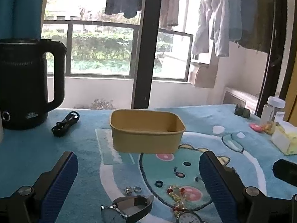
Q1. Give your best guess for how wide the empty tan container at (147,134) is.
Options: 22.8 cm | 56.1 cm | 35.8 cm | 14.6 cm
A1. 14.6 cm

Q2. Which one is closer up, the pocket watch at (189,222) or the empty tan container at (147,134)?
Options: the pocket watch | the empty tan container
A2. the pocket watch

